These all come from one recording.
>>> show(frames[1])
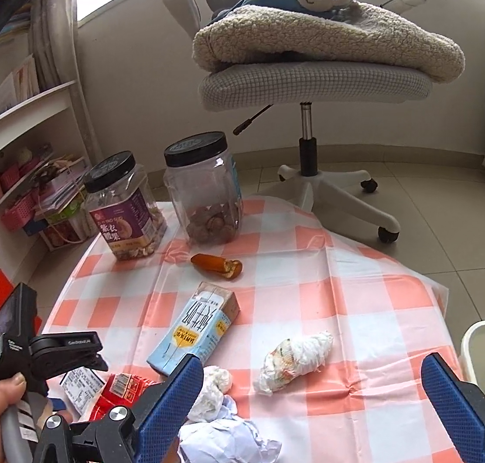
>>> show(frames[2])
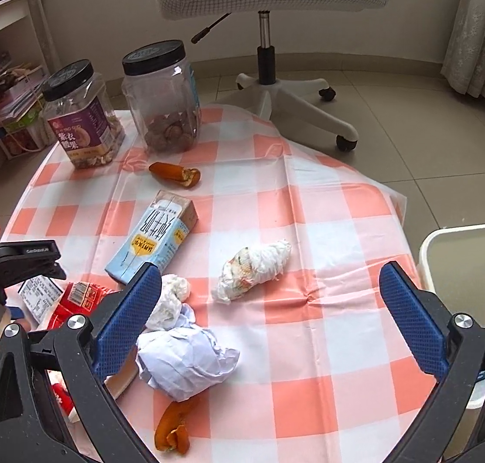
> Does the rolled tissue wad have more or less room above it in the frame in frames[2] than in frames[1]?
Less.
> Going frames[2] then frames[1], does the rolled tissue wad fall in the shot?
Yes.
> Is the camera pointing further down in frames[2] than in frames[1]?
Yes.
